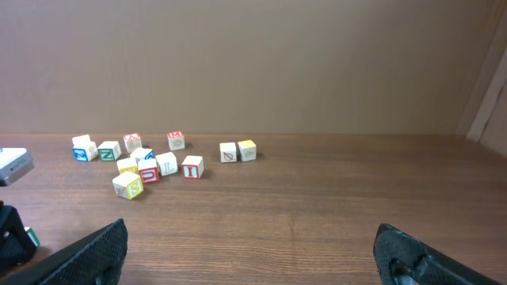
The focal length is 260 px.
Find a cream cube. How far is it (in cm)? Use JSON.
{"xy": [166, 158], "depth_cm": 46.1}
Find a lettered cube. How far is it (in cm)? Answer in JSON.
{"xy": [127, 183], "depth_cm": 39.3}
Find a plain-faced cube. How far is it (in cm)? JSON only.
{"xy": [131, 138], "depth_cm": 54.0}
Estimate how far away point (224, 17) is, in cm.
52.5
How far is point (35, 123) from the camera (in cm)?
62.9
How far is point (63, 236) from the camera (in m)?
0.334
